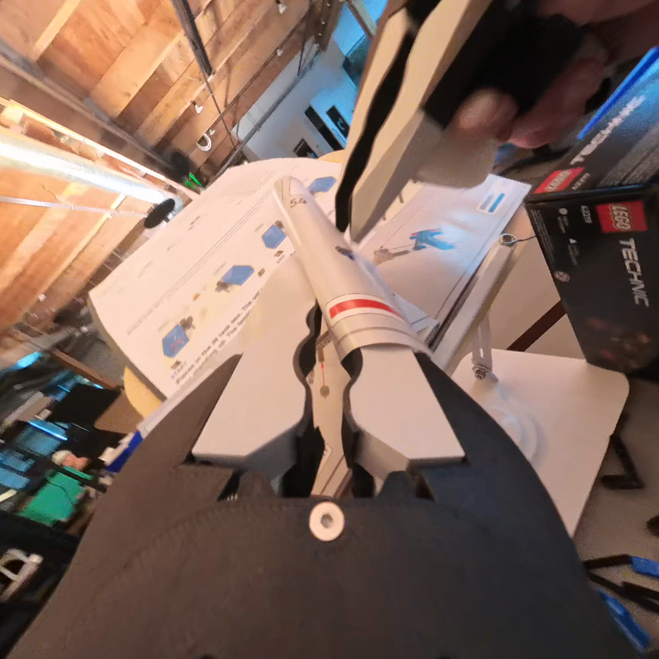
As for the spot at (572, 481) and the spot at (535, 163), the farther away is the spot at (535, 163).
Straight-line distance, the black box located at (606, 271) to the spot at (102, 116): 191.7 inches.
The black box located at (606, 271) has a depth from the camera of 7.3 inches.
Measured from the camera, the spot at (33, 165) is 86.9 inches away.
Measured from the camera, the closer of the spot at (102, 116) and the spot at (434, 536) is the spot at (434, 536).
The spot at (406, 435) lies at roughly 2.7 inches from the camera.
